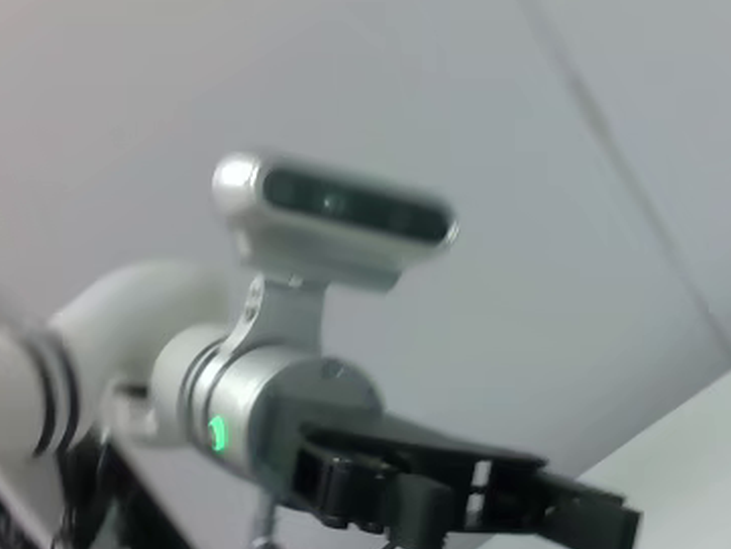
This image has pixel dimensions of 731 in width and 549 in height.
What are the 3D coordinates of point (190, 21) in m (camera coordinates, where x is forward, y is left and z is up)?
(0.852, 0.116, 0.170)

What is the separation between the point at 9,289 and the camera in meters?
0.87

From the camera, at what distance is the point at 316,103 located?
867 millimetres

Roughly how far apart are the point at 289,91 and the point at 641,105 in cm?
25.0

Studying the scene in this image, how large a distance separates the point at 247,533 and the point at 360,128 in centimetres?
30.2

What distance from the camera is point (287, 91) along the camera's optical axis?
86.4 cm

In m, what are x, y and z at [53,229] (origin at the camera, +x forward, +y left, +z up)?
(0.863, 0.212, 0.030)

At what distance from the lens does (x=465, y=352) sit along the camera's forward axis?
89.8cm

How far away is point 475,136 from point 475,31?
7.2 cm

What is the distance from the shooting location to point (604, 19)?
86.7 cm

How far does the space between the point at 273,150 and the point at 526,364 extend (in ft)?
0.79

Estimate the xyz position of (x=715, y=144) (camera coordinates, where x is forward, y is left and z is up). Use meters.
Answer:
(0.883, -0.255, 0.095)

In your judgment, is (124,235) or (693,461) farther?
(124,235)

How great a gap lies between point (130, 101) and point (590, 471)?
40.6 cm

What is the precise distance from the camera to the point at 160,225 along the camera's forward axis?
870mm

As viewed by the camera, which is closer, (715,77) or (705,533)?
(705,533)

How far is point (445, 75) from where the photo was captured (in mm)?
870

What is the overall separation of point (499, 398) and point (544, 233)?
0.420ft

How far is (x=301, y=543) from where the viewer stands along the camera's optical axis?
887 millimetres

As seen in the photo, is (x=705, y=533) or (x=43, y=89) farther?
(x=43, y=89)

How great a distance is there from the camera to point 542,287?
0.90 meters
